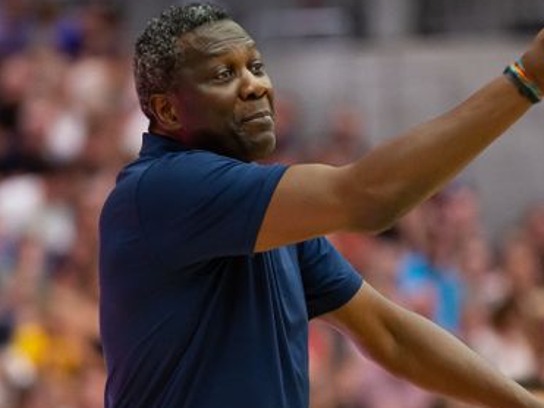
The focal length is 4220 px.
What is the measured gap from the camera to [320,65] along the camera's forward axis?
31744mm

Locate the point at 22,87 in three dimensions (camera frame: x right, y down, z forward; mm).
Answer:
(-1707, -798, 28942)

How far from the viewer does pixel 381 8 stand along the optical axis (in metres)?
32.2

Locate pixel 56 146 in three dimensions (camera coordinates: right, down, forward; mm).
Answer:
(-1449, -389, 28401)

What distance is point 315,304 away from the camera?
9639 mm

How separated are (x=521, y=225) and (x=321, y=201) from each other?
70.3ft

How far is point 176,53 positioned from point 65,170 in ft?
62.4

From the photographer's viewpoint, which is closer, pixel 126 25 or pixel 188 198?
pixel 188 198

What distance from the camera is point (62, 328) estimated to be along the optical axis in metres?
24.8

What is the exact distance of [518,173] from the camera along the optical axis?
30.8 m

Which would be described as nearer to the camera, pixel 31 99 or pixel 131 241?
pixel 131 241

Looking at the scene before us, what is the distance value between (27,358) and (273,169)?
16054 mm

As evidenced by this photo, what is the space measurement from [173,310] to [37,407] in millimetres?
14125

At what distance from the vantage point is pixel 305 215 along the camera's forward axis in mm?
8102

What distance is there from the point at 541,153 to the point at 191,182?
886 inches

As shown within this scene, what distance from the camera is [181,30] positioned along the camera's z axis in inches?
352

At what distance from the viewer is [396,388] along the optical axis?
25.4 m

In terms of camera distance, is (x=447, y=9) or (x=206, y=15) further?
(x=447, y=9)

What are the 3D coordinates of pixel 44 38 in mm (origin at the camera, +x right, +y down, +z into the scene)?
(-1644, -1194, 30569)

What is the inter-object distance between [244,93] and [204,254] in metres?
0.51

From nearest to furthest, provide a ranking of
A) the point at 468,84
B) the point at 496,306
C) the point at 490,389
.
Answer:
the point at 490,389 < the point at 496,306 < the point at 468,84

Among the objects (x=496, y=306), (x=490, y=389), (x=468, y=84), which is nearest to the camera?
(x=490, y=389)

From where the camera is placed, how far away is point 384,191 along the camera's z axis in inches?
311
